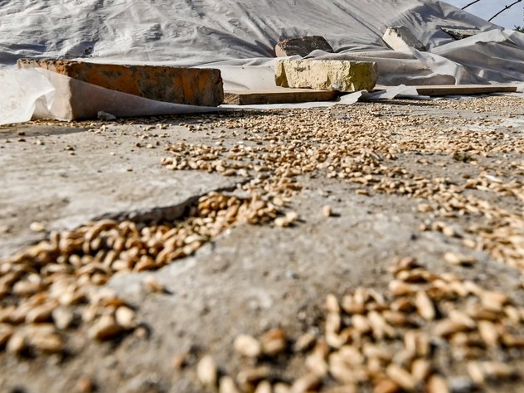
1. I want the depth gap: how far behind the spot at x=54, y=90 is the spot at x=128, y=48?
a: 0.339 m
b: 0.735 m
b
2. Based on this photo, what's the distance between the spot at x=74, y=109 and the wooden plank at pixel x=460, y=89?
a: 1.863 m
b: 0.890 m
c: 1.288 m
c
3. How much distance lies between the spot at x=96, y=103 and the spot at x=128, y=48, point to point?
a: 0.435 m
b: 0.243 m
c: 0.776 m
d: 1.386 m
c
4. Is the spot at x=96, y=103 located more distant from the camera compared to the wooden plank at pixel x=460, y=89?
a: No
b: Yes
a
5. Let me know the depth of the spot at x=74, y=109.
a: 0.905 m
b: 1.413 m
a
